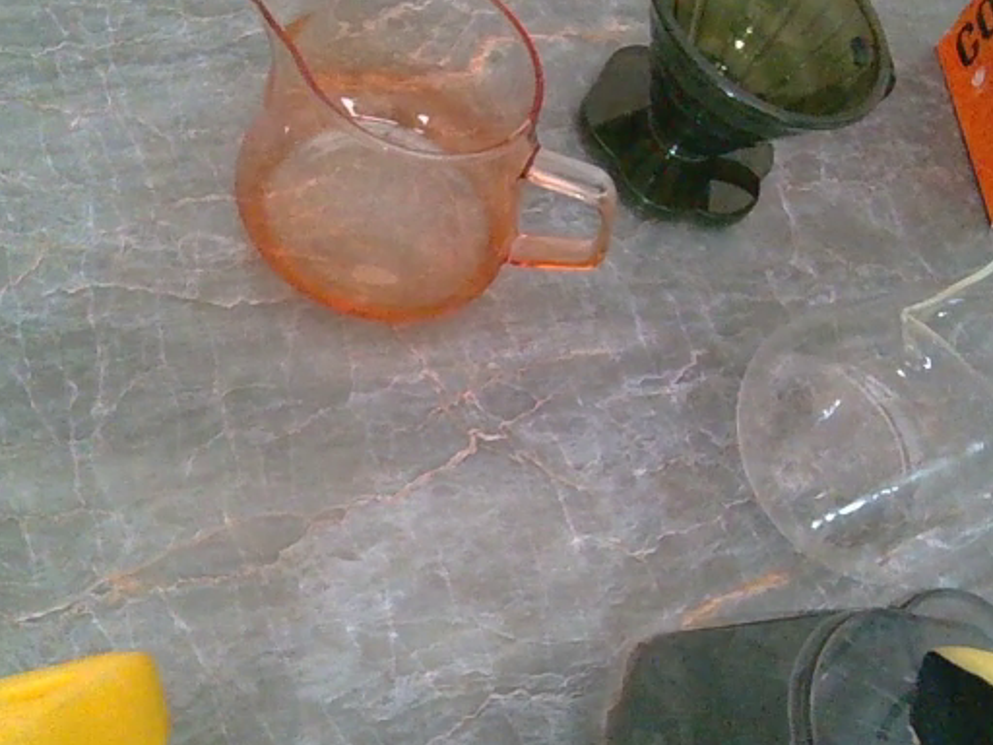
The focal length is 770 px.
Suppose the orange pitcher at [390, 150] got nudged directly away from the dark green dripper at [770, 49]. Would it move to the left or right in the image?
Left
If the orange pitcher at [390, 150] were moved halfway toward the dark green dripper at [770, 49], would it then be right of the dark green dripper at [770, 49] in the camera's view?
No
